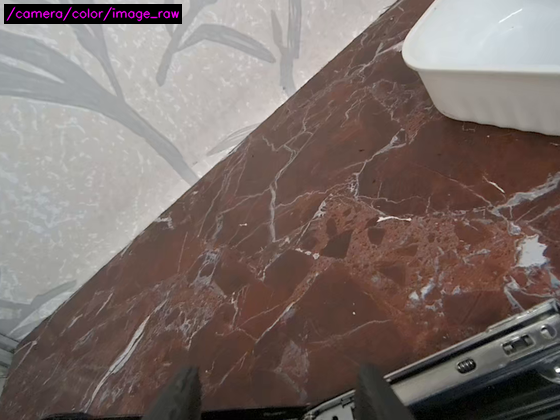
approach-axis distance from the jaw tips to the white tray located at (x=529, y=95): 152mm
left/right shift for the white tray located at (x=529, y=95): right: 161mm
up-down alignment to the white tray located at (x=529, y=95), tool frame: up: 40mm
